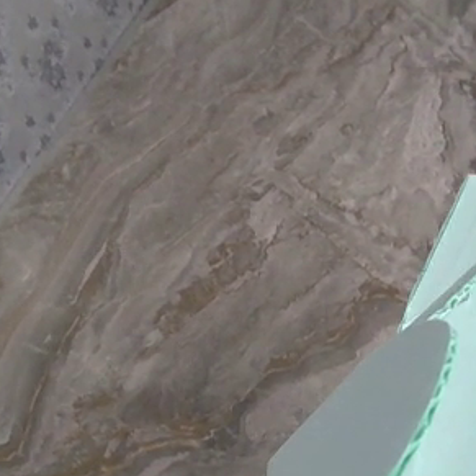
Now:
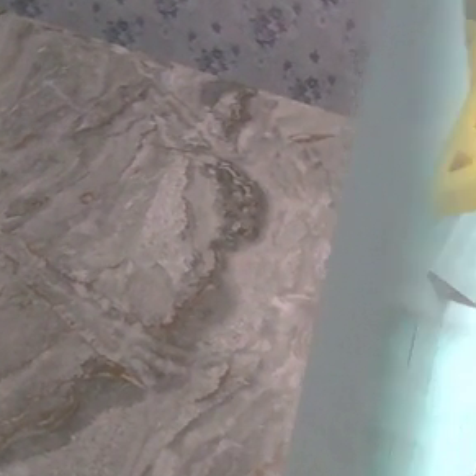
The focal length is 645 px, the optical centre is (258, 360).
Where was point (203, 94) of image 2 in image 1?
[451, 4]
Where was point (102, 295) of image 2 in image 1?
[370, 222]
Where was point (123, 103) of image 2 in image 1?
[371, 28]
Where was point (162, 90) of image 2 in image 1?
[409, 8]
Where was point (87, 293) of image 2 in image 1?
[357, 221]
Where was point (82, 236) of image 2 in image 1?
[347, 166]
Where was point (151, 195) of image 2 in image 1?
[407, 119]
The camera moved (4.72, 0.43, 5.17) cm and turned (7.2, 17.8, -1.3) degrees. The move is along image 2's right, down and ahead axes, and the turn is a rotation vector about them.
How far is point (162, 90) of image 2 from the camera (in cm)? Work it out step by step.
In image 1: (409, 8)
Lens distortion: too large to triangulate
Depth by eye ≈ 66.3 cm
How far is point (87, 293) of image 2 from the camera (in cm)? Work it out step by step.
In image 1: (357, 221)
Lens distortion: small
Corrected for the turn = (357, 221) rotated by (-7.2, -17.8, 1.3) degrees = (157, 305)
Parallax in x = 157 - 87 = 70 px
Pixels from centre = 157 - 258 = -101 px
Depth = (focal length × move right - pixels from centre × move ahead) / parallax = (645 × 4.72 - (-101) × 5.17) / 70 = (3044.4 - (-522.17)) / 70 = 3566.57 / 70 = 51.0 cm
